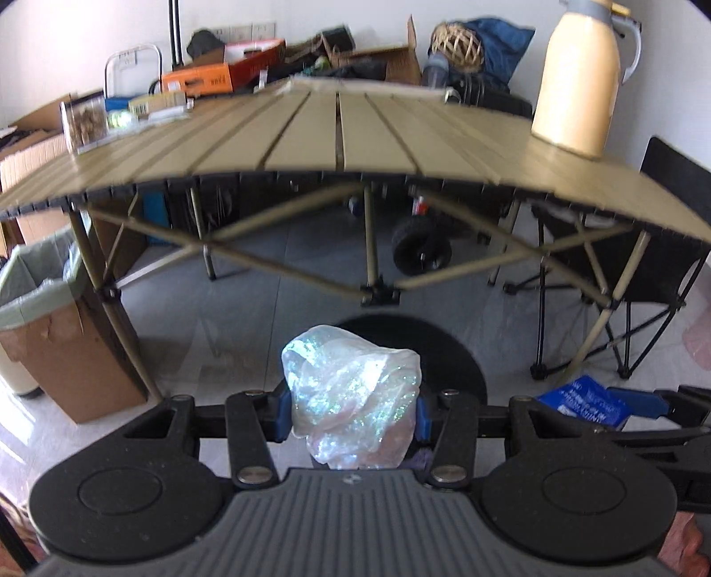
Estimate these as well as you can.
Along the viewing direction, how far away is point (398, 341)?
Answer:
I'd say 0.458 meters.
Who is nearer to the camera, point (609, 174) or point (381, 199)?
Answer:
Point (609, 174), it seems.
Which lies at a shorter distance from the camera: the crumpled shiny wrapper at (351, 395) or point (216, 88)?
Answer:
I'd say the crumpled shiny wrapper at (351, 395).
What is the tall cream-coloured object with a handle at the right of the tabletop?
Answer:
A jug or thermal carafe
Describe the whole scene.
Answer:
A black gripper in the foreground holds a shiny, crumpled, pearly item between its fingers. Behind it is a slatted table on a folding frame, with a cream jug, an orange box and other clutter on top. A lined bin stands on the grey floor to the left, and dark folding seating is on the right.
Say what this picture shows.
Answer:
A black two-fingered gripper holds a crumpled, iridescent whitish item in front of a slatted folding table with assorted things on top.
Estimate the extra distance from the camera to point (155, 322) compared with point (500, 231).
Answer:
Point (155, 322) is 0.424 meters farther back.
